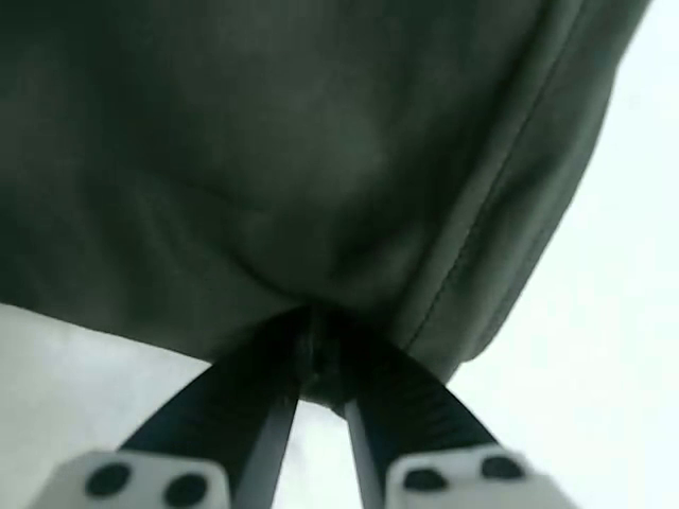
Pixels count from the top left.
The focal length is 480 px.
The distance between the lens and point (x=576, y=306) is 13.6 centimetres.
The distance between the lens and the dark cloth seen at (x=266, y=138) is 12.6 centimetres.
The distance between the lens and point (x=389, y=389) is 9.9 centimetres.
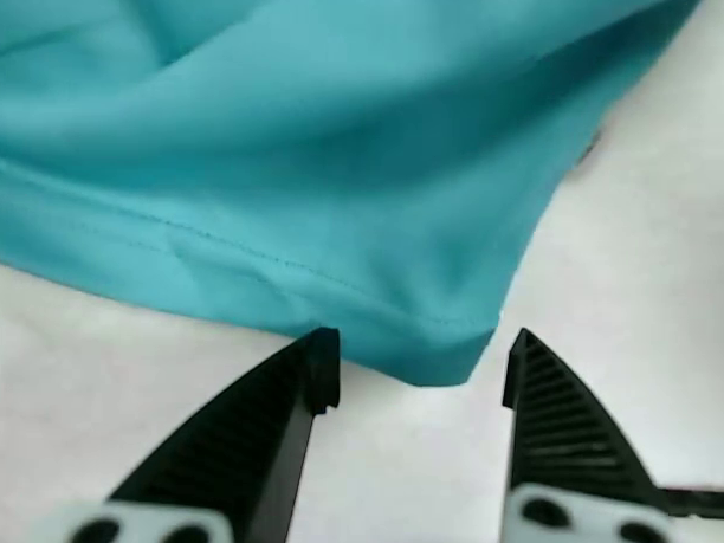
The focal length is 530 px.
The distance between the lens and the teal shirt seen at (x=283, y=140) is 12.0 centimetres.
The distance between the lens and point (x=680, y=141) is 12.1 centimetres.
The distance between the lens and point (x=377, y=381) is 14.9 centimetres.
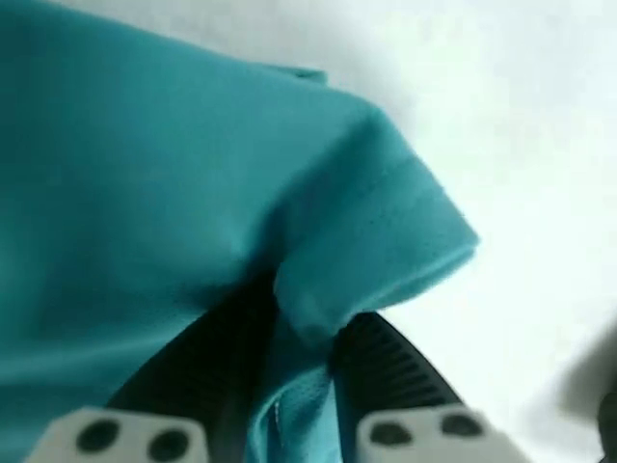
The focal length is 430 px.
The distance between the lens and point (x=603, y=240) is 10.3 centimetres.
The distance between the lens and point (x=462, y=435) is 7.4 centimetres.
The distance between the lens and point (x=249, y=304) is 11.1 centimetres.
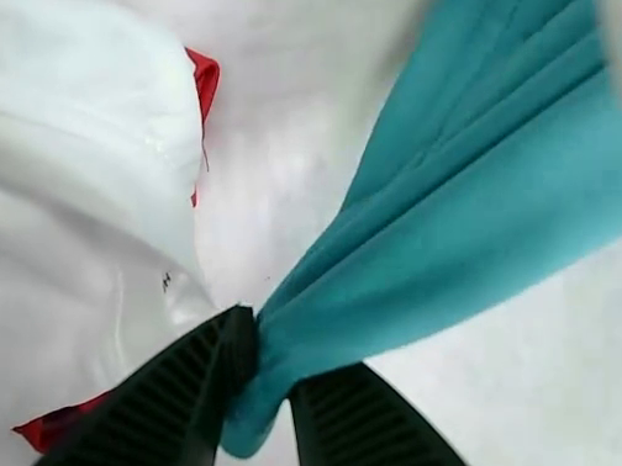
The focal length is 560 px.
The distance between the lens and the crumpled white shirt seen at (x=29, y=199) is 14.1 centimetres.
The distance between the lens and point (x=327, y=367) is 11.4 centimetres.
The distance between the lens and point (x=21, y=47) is 12.6 centimetres.
